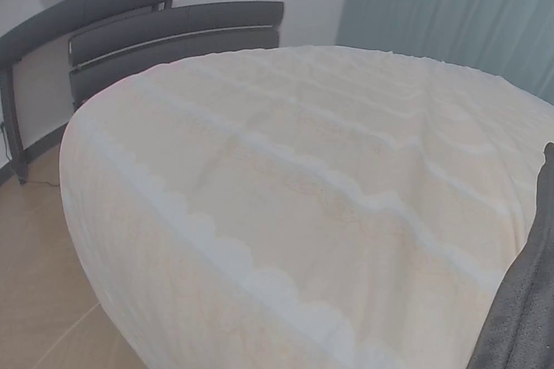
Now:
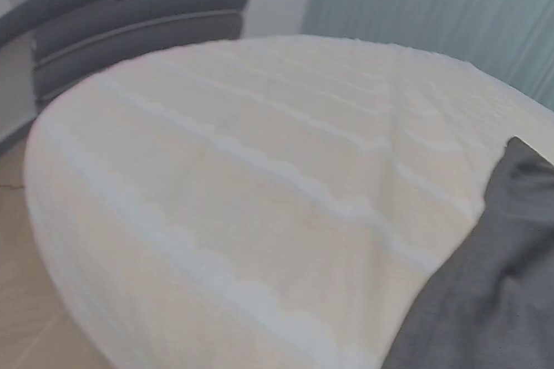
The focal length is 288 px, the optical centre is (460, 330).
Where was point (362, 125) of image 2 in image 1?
[395, 127]
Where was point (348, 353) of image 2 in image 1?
[369, 349]
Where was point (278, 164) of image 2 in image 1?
[307, 159]
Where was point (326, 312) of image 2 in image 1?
[347, 304]
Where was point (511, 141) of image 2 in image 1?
[548, 147]
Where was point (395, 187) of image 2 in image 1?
[427, 184]
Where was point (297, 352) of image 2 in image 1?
[312, 345]
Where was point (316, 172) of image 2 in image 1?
[346, 166]
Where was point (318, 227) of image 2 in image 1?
[345, 218]
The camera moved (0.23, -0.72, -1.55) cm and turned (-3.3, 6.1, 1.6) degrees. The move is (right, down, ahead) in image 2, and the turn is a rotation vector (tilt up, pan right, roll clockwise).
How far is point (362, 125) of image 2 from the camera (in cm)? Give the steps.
Same point in image 1: (395, 127)
Lens distortion: too large to triangulate
Estimated depth ≈ 21.6 cm
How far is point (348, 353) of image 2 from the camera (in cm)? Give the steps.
Same point in image 1: (369, 349)
Lens distortion: small
Without the rotation = (369, 349) rotated by (3.3, -6.1, -1.6) degrees = (335, 336)
Disparity in y = 336 − 353 = -17 px
Pixels from centre = 336 − 330 = 6 px
Depth = (focal length × move down − pixels from centre × move ahead) / disparity = (288 × (-0.72) − 6 × (-1.55)) / (-17) = (-207.36 − (-9.3)) / (-17) = -198.06 / (-17) = 11.7 cm
